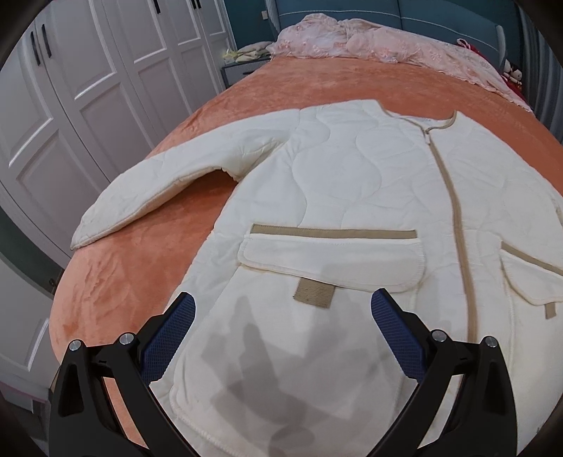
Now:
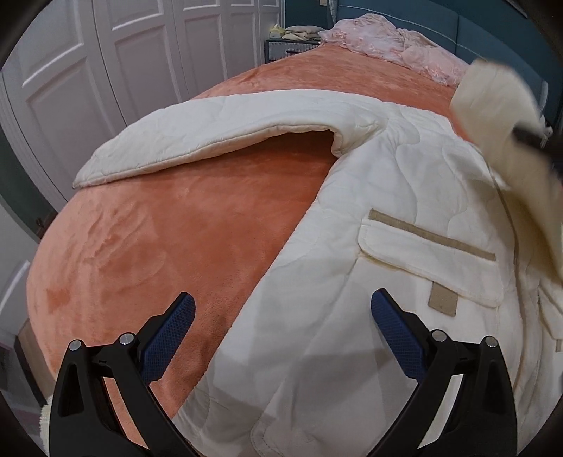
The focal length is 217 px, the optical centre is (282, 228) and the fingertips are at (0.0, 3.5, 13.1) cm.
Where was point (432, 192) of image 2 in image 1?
[328, 188]
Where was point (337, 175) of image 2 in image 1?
[228, 202]
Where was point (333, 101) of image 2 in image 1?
[242, 132]
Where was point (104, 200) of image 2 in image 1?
[92, 256]
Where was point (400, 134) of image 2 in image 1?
[302, 140]
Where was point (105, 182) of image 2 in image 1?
[91, 242]
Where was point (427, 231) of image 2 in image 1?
[312, 229]
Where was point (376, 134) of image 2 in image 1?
[275, 150]
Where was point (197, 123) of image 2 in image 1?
[144, 183]
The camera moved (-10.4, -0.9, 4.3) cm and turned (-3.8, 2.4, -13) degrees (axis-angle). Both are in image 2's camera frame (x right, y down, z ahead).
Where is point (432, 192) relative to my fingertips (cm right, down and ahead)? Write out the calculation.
In image 1: (328, 188)
Lens distortion: too large to triangulate
Depth ≈ 18.0 cm
Right of the camera ≈ 15.4 cm
Down from the camera ≈ -3.6 cm
Offset = (right, down, depth) − fingertips = (15.4, -3.6, 18.0) − (0.0, 3.5, 13.1) = (15.4, -7.1, 4.9) cm
Would closing now pinch that exact spot? no
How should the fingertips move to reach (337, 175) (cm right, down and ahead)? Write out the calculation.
In image 1: (228, 202)
Lens distortion: small
Corrected for the turn = (228, 202) rotated by (3.8, -2.4, 13) degrees = (227, 174)
Disparity in x = 227 − 337 = -110 px
Pixels from centre = 227 − 282 = -55 px
Depth = (focal length × move right − pixels from centre × move ahead) ÷ disparity = (217 × (-10.4) − (-55) × 4.3) ÷ (-110) = (-2256.8 − (-236.5)) ÷ (-110) = -2020.3 ÷ (-110) = 18.4 cm
Right of the camera ≈ 4.9 cm
Down from the camera ≈ -4.7 cm
Offset = (right, down, depth) − fingertips = (4.9, -4.7, 18.4) − (0.0, 3.5, 13.1) = (4.9, -8.2, 5.3) cm
Would closing now pinch that exact spot? no
